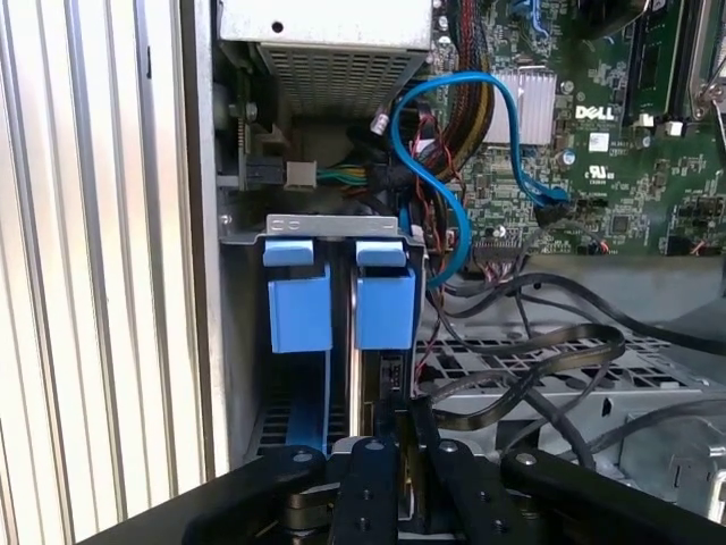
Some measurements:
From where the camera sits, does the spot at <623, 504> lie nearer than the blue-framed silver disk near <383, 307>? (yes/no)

yes

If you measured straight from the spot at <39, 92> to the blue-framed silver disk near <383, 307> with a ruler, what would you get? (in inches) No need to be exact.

10in

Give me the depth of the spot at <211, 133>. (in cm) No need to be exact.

13cm

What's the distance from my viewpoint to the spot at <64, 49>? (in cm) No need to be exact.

27cm

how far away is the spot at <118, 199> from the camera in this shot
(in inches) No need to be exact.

11in

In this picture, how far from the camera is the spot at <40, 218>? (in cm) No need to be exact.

28cm

